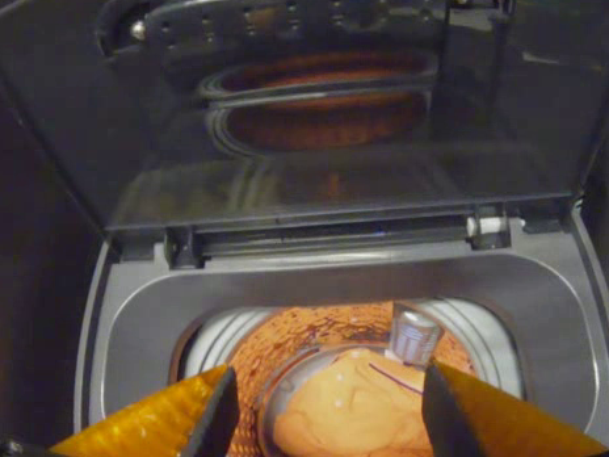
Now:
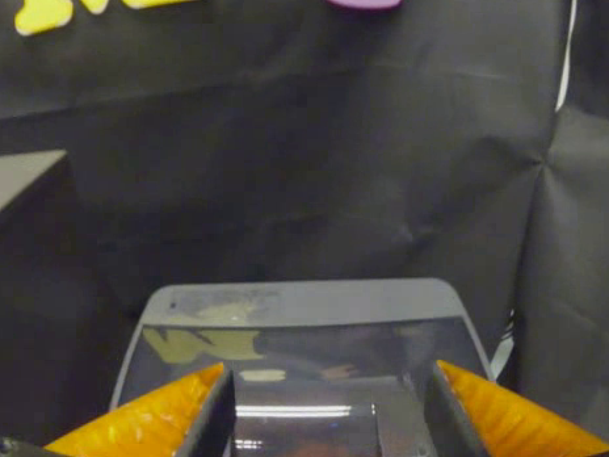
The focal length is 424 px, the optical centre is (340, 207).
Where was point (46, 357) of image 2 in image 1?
[0, 314]
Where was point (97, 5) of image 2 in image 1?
out of view
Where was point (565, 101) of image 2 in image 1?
out of view
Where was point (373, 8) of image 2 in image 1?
out of view
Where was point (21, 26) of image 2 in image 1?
out of view
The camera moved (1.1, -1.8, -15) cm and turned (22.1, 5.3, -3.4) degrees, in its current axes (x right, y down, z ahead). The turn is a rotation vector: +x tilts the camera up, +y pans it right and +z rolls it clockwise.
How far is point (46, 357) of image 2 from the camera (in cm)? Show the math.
In image 1: (0, 314)
Lens distortion: too large to triangulate
Estimated depth ≈ 29.6 cm
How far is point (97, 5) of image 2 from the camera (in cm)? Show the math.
In image 1: out of view, so can't triangulate
Estimated depth ≈ 52.3 cm
